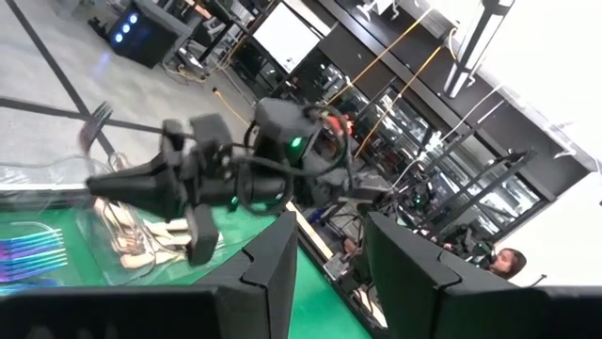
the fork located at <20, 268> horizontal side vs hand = left
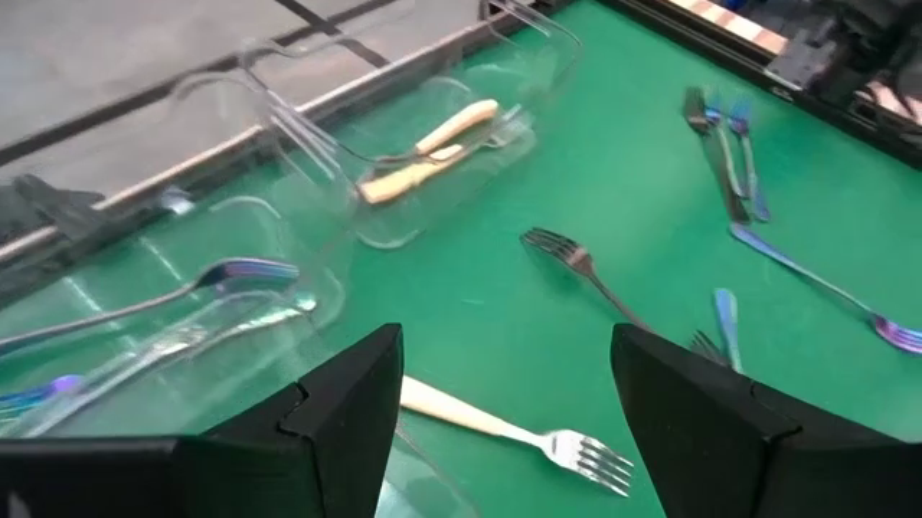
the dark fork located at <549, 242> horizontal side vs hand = right
